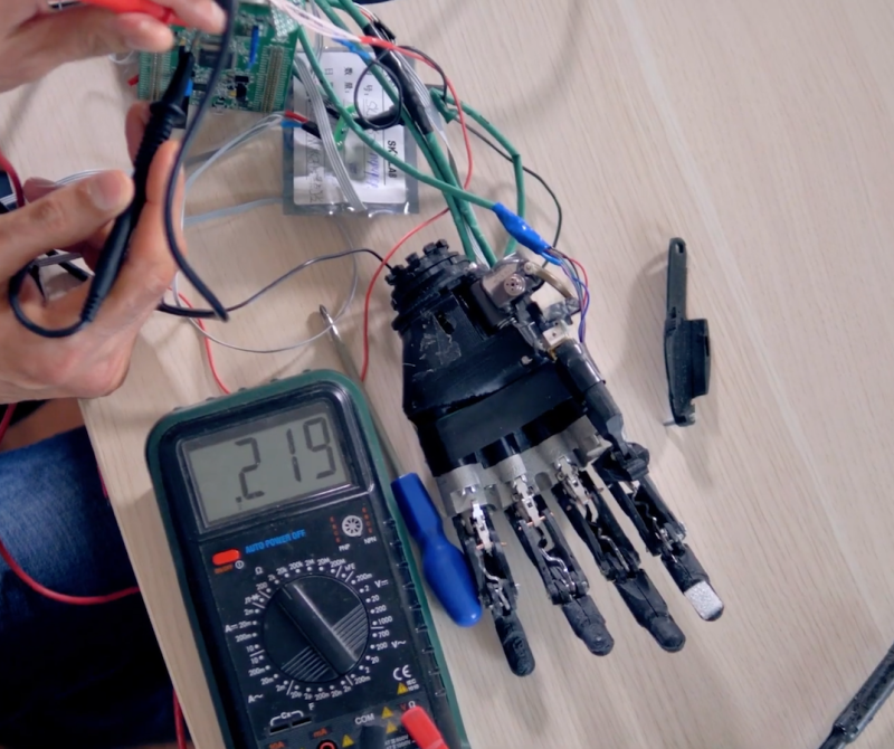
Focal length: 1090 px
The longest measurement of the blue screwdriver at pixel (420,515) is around 15.9cm.
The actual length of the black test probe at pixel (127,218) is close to 12.2cm.
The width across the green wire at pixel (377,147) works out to 0.3cm.
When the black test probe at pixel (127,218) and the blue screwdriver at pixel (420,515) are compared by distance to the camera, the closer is the black test probe.
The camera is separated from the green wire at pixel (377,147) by 51.1cm.
